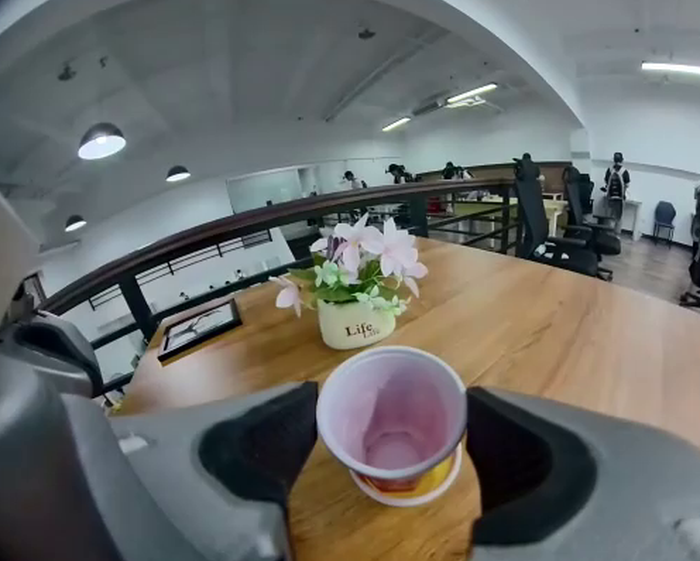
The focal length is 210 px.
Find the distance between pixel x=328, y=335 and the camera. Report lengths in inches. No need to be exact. The depth is 13 in.
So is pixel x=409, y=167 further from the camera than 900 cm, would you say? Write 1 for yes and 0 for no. 0
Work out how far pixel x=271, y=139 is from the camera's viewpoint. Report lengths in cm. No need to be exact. It's about 509 cm away.
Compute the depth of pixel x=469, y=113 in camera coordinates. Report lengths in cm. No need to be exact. The depth is 417 cm.
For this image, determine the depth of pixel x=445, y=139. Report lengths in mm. Estimated at 5072 mm.
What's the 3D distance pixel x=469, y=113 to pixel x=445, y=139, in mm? It comes to 1014 mm.
